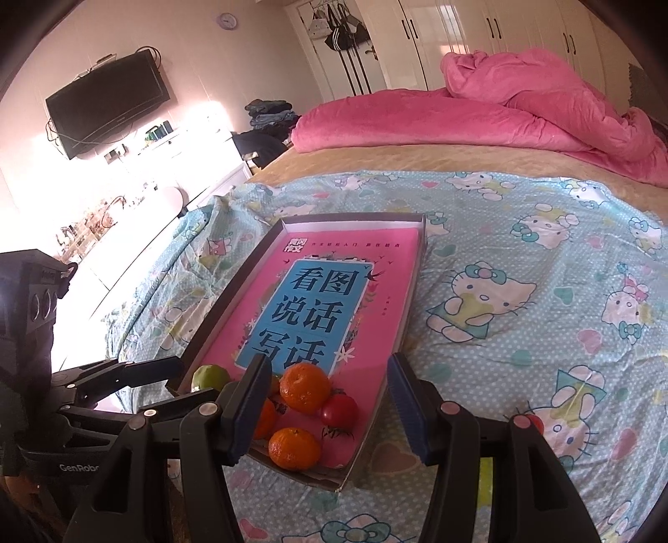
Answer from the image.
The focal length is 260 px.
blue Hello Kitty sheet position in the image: column 521, row 292
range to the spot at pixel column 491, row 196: 33.6 cm
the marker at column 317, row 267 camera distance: No marker in view
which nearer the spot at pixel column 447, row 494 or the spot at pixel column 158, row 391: The spot at pixel column 447, row 494
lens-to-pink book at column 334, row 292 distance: 28.8 cm
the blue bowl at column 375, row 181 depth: Can't see any blue bowl
